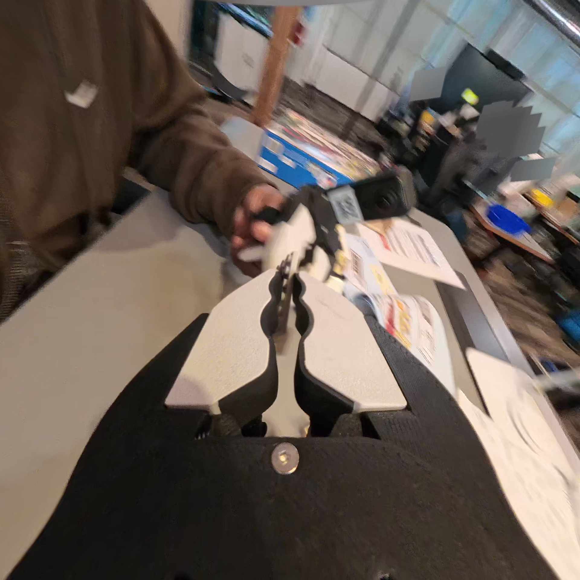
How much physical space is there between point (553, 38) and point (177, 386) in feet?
26.200

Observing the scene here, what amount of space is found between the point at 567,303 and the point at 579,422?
6.189 ft

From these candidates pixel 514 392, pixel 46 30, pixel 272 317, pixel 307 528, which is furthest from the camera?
pixel 514 392

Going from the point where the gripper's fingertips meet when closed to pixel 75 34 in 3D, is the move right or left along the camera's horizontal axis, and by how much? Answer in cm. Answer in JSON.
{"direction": "left", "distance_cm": 16.1}

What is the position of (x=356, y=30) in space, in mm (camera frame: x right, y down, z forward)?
(1305, -5134, 4811)

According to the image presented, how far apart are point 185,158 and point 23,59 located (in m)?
0.154

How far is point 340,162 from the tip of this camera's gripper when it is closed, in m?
0.498

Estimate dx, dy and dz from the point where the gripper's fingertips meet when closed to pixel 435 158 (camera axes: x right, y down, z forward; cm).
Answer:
(125.1, -111.8, 194.3)

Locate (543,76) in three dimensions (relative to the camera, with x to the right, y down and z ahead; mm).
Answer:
(4958, -4172, 4763)

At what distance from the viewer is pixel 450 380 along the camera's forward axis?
13.88 inches

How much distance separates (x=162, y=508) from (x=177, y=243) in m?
0.325

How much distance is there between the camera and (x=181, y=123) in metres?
0.316

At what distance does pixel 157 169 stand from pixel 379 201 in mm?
291

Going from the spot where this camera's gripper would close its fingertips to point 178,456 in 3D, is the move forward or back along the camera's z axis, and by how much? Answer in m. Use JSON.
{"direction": "back", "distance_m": 0.094}

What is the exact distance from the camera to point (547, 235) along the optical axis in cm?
421.1

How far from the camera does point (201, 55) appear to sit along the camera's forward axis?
343.1 cm

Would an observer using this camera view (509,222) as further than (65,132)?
Yes

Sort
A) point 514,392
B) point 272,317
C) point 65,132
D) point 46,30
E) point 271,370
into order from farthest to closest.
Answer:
point 514,392 → point 65,132 → point 46,30 → point 272,317 → point 271,370

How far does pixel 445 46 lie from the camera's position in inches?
188.33

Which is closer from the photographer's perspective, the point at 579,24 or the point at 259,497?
the point at 259,497

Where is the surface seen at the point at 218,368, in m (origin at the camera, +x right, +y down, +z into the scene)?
(-0.022, 0.024, 0.074)

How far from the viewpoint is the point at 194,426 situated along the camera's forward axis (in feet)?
0.194

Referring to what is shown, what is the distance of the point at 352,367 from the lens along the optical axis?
0.074 m

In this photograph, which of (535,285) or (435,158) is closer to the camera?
(435,158)

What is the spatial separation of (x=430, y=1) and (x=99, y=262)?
7339 mm

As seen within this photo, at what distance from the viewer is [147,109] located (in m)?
0.291

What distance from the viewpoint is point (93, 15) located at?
0.647 feet
